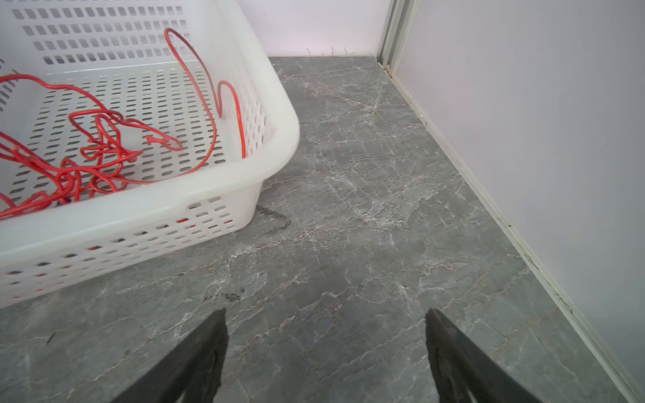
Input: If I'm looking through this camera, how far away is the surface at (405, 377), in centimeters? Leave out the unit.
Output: 15.2
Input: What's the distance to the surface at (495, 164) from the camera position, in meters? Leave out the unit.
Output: 0.290
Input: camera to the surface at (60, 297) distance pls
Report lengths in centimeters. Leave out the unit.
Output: 15.5
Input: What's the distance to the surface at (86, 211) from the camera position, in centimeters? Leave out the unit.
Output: 8.3
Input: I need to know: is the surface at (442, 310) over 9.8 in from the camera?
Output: no
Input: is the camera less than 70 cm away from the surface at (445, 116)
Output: yes
